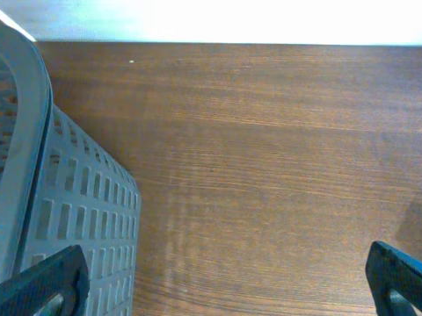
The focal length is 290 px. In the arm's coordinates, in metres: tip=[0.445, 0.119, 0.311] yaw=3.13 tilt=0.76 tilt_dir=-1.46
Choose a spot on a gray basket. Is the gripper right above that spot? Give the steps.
Gray basket: at (25, 175)
Going straight down, the gripper lands at: (253, 250)
Error right in the image ≈ -0.122 m
Error up in the image ≈ 0.042 m
Image right, in the arm's axes = (cos(yaw), sin(yaw)) = (cos(3.13), sin(3.13)) = (-1.000, 0.012)
Image up, in the arm's axes = (-sin(yaw), cos(yaw)) = (-0.012, -1.000)
Move = error right × image right + error up × image up = -0.122 × (-1.000, 0.012) + 0.042 × (-0.012, -1.000) = (0.121, -0.043) m
Goal = tip + move = (0.445, 0.119) + (0.121, -0.043) = (0.566, 0.076) m
Length of the move = √(0.121² + (-0.043)²) = 0.128 m
Lined up (within 0.02 m)? 0.128 ≥ 0.02, so no
